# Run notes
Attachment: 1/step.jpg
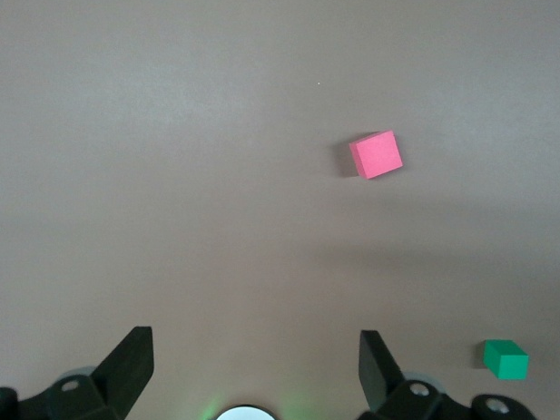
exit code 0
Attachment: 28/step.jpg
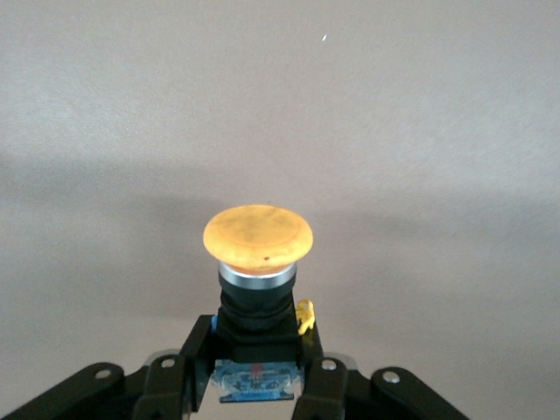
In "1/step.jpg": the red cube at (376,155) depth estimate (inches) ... 21.6
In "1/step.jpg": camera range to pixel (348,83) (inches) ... 23.1
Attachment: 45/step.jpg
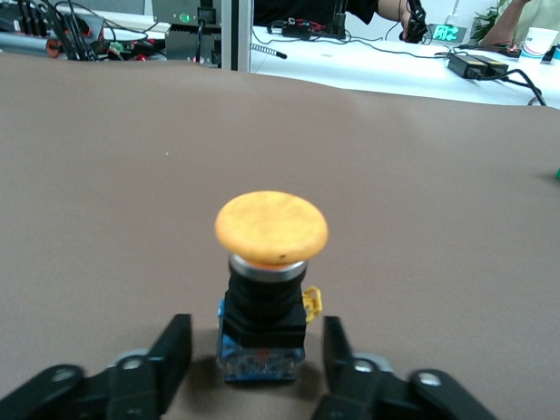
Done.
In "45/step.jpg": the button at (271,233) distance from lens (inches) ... 4.4
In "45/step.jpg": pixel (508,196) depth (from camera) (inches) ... 12.0
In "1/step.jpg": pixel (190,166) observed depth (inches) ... 24.3
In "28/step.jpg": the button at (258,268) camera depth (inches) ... 4.6
